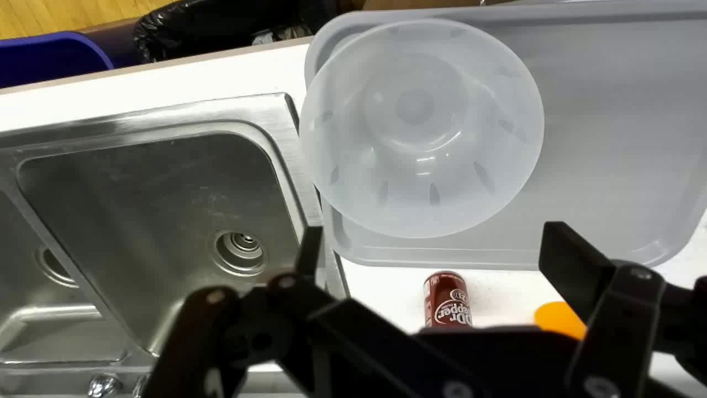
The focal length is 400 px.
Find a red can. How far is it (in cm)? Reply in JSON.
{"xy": [448, 313], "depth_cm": 47.9}
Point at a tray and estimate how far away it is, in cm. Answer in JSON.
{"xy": [612, 54], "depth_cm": 36.5}
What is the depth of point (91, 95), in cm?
44.4
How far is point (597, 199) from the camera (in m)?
0.450
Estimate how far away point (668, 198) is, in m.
0.442
